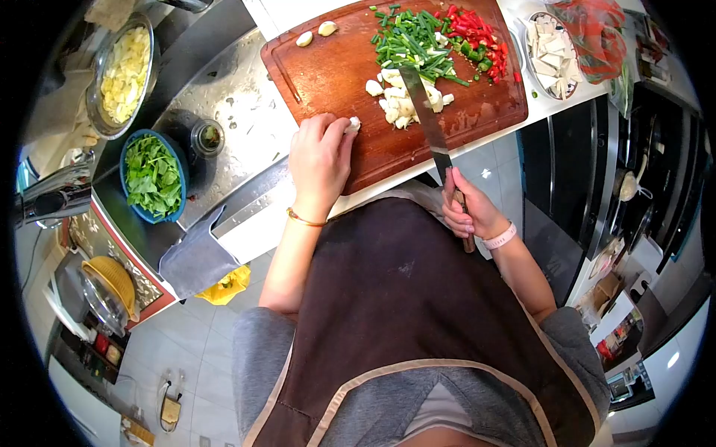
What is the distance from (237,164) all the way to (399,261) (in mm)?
492

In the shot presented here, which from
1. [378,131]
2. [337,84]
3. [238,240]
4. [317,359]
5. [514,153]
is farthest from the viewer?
[514,153]

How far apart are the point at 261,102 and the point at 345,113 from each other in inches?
11.76

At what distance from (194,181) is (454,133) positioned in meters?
0.675

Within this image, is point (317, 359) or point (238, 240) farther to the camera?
point (238, 240)

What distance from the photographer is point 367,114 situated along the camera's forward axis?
0.307m

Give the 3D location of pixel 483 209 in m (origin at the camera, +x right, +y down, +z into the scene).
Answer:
(0.172, -0.018, 0.310)

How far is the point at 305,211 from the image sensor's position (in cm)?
28.9

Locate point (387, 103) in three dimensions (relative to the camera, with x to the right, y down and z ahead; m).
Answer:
(0.029, -0.169, 0.298)

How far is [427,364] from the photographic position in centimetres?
15.9

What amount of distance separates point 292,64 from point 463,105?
0.880 ft

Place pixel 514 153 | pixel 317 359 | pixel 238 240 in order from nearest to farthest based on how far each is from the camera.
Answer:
pixel 317 359 < pixel 238 240 < pixel 514 153

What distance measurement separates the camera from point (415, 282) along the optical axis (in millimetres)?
273

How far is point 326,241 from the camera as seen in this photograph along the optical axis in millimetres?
356

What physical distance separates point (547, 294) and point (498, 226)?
14.9cm

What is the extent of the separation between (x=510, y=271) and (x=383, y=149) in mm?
284

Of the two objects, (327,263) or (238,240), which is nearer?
(327,263)

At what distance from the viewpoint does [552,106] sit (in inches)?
13.51

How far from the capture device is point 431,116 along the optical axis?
1.053 feet

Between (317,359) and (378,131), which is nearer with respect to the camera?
(317,359)

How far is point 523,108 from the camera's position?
12.62 inches

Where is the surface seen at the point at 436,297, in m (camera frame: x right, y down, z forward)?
(0.080, 0.087, 0.247)

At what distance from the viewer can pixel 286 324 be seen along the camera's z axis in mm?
269
